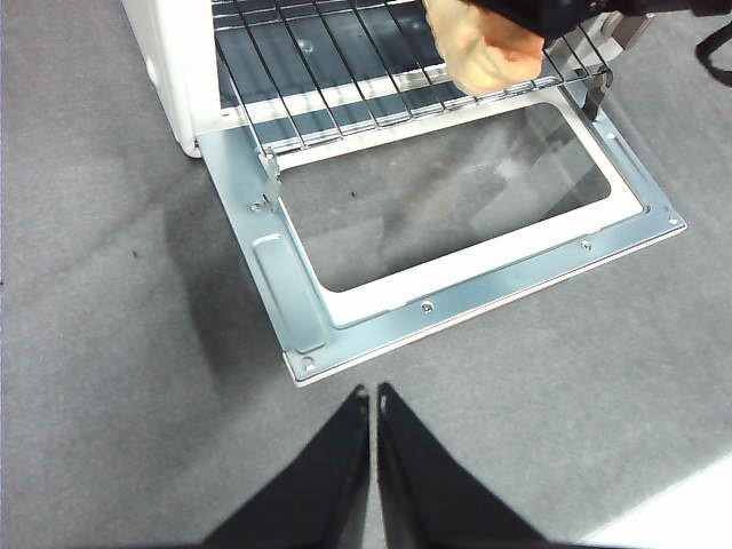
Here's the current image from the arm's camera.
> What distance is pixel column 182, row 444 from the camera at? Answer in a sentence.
I'd say 0.281 meters.
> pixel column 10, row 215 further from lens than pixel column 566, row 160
nope
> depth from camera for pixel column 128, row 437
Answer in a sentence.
It's roughly 0.277 meters from the lens.
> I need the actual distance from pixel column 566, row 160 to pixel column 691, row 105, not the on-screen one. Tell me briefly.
About 0.166 meters, straight-line.
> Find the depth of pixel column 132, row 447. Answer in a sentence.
It's 0.275 meters away.
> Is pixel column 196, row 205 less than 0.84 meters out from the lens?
yep
